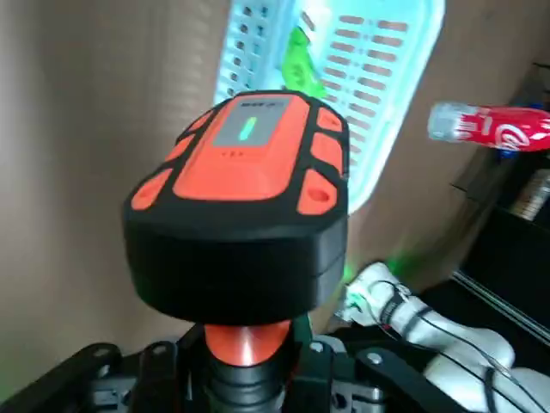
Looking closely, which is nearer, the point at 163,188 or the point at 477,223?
the point at 163,188

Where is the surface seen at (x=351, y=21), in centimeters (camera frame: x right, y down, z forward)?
(11.2, -28.1, 49.0)

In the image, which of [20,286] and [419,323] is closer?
[20,286]

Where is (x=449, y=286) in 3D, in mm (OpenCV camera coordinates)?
(733, 320, 1401)

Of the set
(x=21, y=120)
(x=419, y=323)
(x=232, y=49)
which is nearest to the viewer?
(x=21, y=120)

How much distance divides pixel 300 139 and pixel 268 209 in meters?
0.035

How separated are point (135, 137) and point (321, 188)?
1.434ft

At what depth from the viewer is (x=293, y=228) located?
7.2 cm

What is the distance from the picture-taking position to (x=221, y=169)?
9.0cm

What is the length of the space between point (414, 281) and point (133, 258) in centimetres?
131.3

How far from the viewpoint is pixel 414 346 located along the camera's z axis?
0.871m

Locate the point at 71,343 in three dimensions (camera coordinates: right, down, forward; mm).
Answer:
(-351, 227, 566)

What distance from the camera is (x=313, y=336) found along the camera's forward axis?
0.378ft

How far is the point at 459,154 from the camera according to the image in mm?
952

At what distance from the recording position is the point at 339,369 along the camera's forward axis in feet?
0.339

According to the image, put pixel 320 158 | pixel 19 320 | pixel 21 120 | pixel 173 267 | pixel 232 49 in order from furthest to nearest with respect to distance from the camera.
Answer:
pixel 19 320
pixel 232 49
pixel 21 120
pixel 320 158
pixel 173 267

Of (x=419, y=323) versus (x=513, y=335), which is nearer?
(x=419, y=323)

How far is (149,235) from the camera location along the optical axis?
74 mm

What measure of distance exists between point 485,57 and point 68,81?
2.881 ft

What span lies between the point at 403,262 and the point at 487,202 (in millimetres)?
435

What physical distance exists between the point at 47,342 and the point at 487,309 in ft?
4.823

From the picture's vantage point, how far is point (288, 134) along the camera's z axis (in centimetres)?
10.4

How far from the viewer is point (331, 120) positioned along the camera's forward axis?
0.385ft
